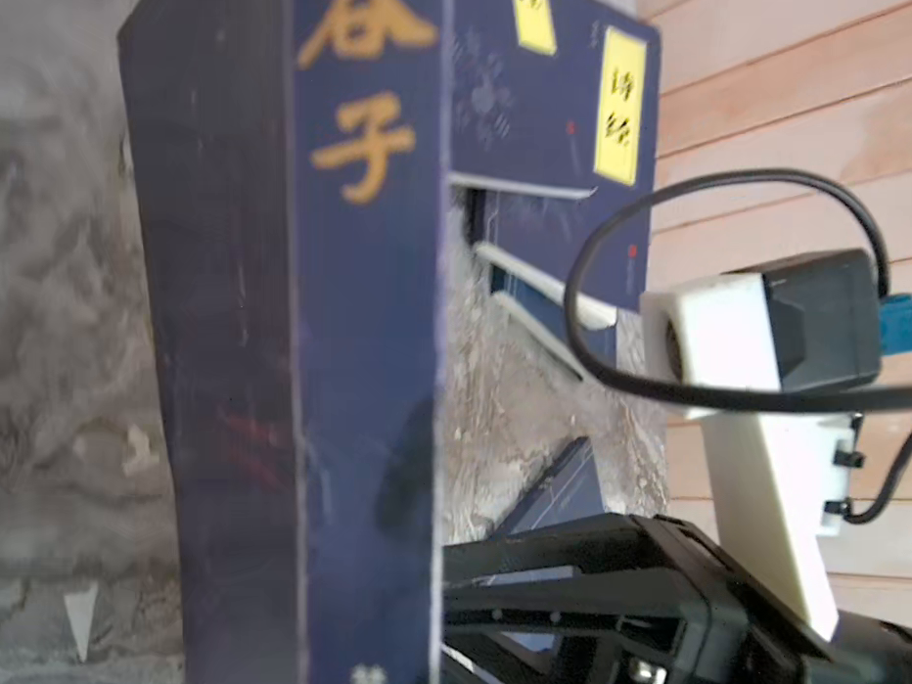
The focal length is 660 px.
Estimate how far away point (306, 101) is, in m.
0.049
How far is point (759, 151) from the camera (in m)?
0.586
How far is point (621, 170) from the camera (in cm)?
40.1
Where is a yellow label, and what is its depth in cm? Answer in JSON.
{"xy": [623, 54], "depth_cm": 40.8}
